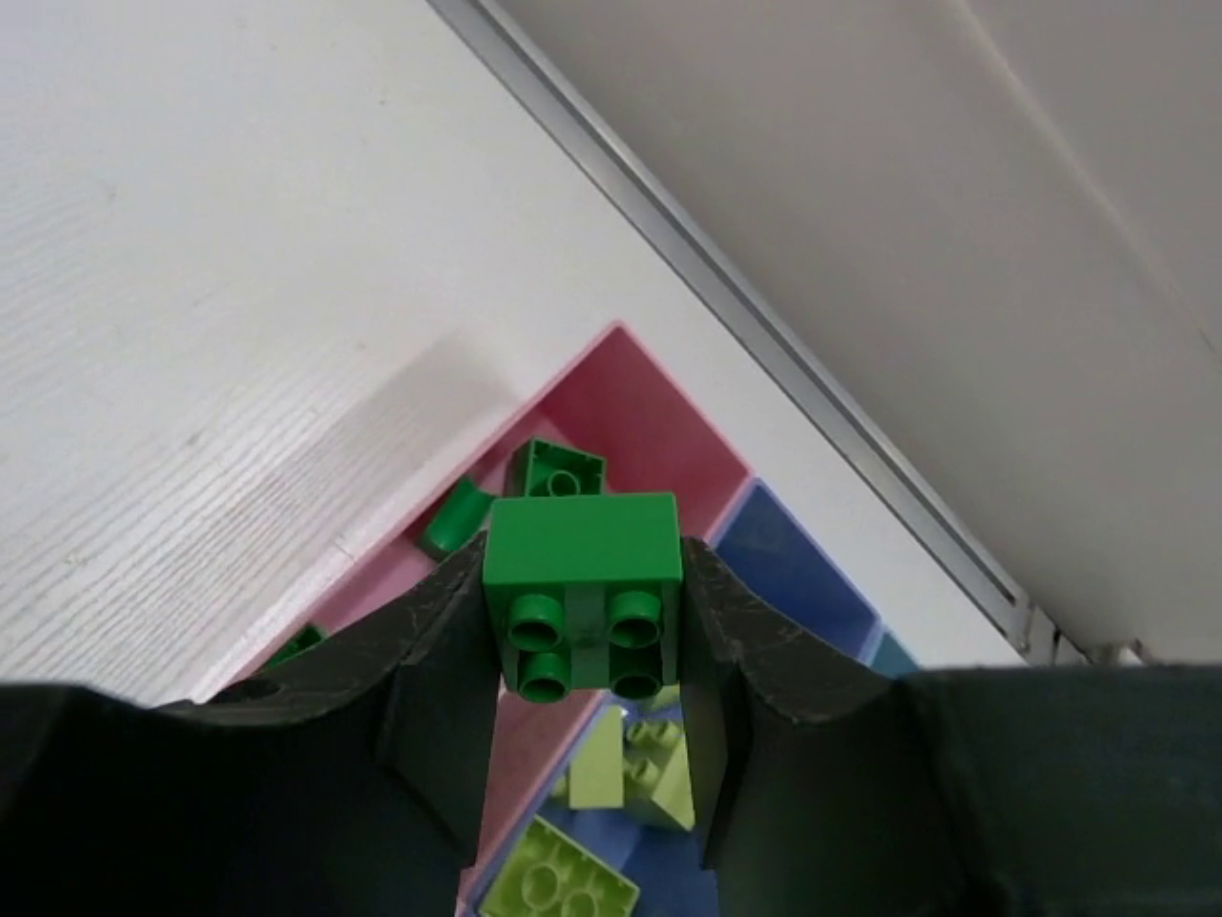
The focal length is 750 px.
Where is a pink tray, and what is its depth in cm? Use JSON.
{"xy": [613, 405], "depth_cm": 27.9}
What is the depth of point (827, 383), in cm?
45.5
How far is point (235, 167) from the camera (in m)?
0.28
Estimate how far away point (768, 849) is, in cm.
6.5
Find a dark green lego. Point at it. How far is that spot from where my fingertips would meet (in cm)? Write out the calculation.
Where the fingertips would meet: pixel (587, 550), depth ≈ 14.9 cm
Dark green lego: pixel (583, 572), depth ≈ 11.9 cm
Ahead = object depth - fingertip depth = 11.9 - 14.9 = -3.0 cm
Right of the fingertips ≈ 0.1 cm
Down from the fingertips ≈ 0.0 cm
Distance = √(ahead² + right² + down²) = √((-3.0)² + 0.1² + 0.0²) = 3.0 cm
